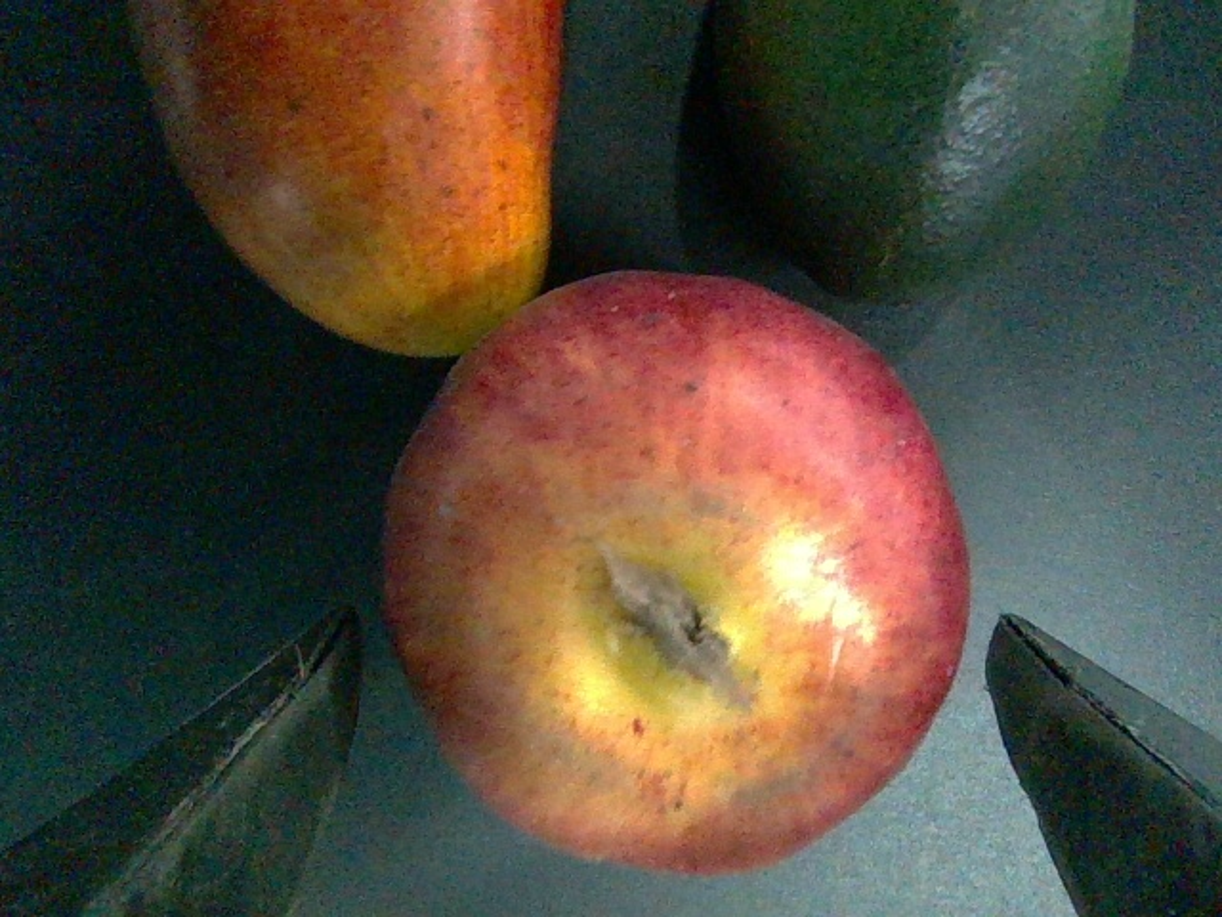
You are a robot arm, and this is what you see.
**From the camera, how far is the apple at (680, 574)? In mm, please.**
I'd estimate 74 mm.

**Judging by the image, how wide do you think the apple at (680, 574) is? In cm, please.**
Around 6.5 cm across.

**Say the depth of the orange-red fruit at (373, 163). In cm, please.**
Looks like 9.8 cm.

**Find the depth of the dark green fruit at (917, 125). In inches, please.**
Roughly 3.9 in.

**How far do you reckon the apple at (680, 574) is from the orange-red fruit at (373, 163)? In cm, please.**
Around 6.7 cm, point to point.

